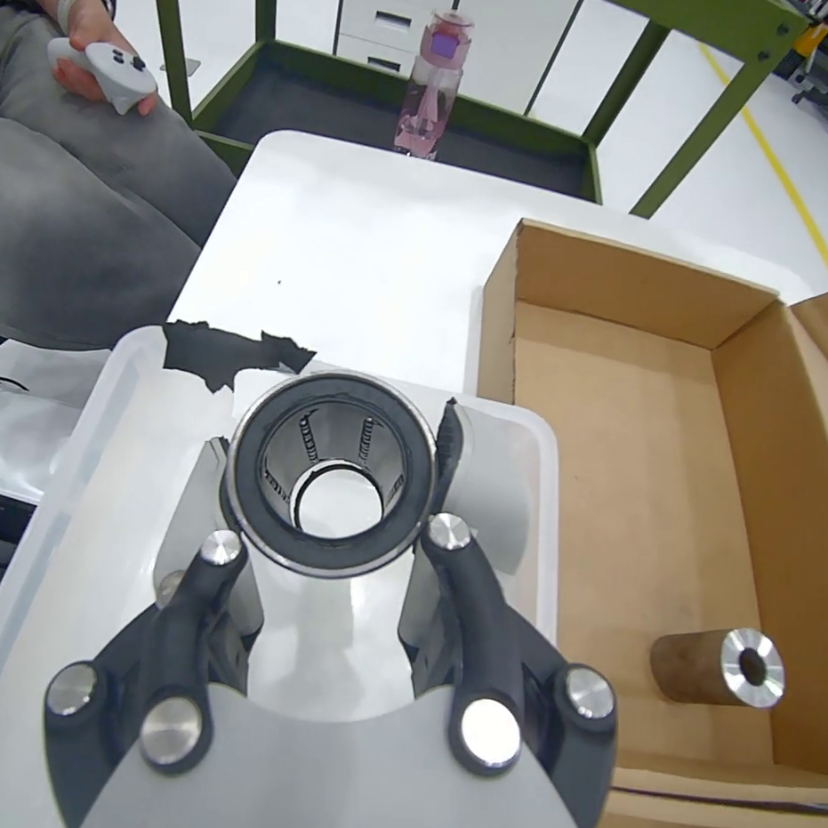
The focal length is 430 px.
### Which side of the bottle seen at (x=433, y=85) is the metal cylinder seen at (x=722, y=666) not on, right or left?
left

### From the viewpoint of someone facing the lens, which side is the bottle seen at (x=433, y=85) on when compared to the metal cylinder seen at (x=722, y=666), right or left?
right

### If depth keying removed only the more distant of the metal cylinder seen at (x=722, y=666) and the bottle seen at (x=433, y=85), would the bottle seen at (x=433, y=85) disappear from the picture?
yes

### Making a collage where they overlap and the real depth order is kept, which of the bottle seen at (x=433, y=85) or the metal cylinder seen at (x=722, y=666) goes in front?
the metal cylinder

